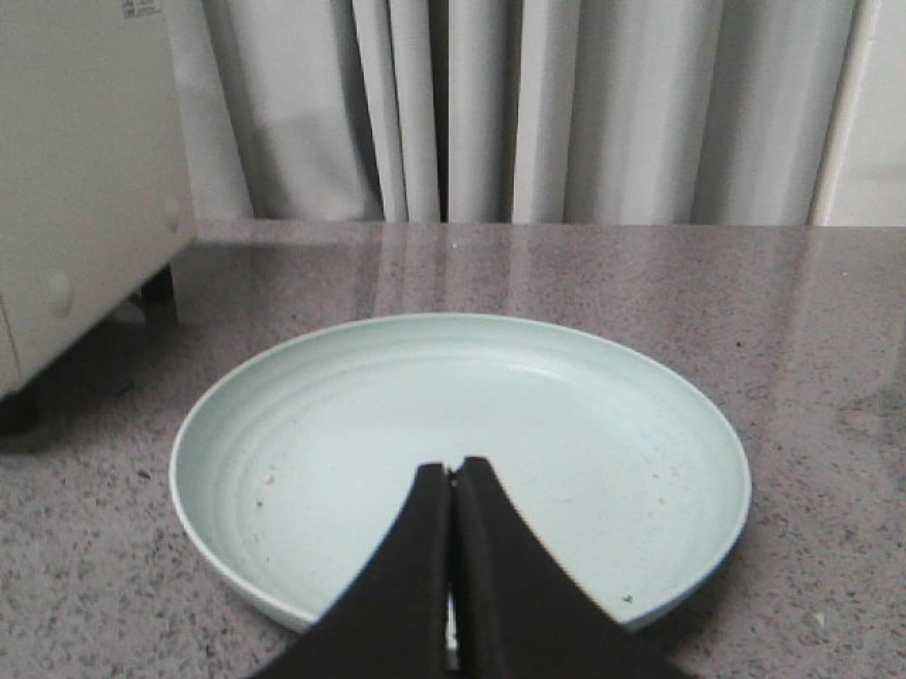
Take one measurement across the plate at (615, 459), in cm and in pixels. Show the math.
Real size ≈ 18.9 cm
Edges: (170, 474), (748, 469)
Size in the image = √((748 − 170)² + (474 − 469)²) = 578 px
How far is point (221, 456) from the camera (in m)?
0.26
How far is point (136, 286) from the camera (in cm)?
35.4
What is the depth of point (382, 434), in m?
0.29
